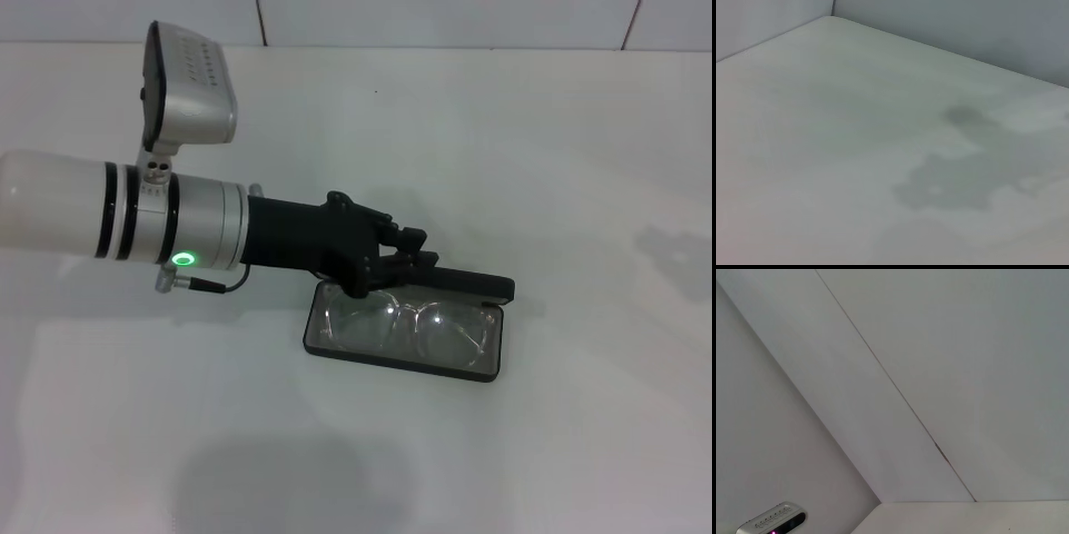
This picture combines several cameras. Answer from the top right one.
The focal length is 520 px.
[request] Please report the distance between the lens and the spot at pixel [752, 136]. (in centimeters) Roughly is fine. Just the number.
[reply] 49
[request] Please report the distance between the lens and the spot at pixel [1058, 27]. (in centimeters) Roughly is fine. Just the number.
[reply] 72
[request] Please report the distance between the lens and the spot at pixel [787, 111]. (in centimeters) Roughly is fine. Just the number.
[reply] 54
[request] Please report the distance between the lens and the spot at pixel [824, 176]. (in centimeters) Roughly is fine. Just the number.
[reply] 45
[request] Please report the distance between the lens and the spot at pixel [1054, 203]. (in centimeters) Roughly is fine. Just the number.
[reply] 49
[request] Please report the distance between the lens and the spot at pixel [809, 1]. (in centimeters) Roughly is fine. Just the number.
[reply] 75
